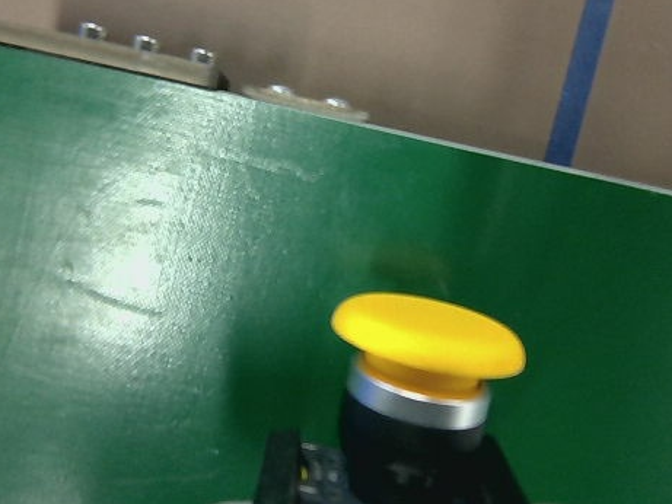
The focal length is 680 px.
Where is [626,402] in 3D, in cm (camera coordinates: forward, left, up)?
(18.4, -7.8, -4.1)

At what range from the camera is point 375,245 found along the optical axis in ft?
0.575

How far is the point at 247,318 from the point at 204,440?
0.113ft

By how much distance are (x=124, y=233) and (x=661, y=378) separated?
14.7 cm

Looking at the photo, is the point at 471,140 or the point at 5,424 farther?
the point at 471,140

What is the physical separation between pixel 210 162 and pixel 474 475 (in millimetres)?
96

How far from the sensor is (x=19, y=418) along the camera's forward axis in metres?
0.177

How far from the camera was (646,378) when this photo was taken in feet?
0.601

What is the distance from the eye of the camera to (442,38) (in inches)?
9.26

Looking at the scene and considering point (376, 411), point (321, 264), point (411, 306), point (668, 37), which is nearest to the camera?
point (376, 411)

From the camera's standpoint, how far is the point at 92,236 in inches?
6.75

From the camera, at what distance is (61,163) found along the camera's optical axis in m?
0.169

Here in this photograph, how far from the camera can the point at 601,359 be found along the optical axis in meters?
0.182

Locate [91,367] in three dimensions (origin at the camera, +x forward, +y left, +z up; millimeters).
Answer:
(176, 63, -30)

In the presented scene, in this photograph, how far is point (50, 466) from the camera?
0.585 feet

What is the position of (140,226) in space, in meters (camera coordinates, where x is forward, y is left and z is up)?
(0.172, 0.050, 0.007)

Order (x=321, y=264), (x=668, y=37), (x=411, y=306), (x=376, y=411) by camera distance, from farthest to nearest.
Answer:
(x=668, y=37), (x=321, y=264), (x=411, y=306), (x=376, y=411)

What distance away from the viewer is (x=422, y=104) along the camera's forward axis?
0.780 feet

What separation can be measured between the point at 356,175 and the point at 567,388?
0.264ft

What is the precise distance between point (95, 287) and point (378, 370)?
0.260 ft

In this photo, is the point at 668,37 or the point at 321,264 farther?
the point at 668,37

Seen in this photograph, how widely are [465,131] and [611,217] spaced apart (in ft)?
0.249

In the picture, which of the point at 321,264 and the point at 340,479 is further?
the point at 321,264
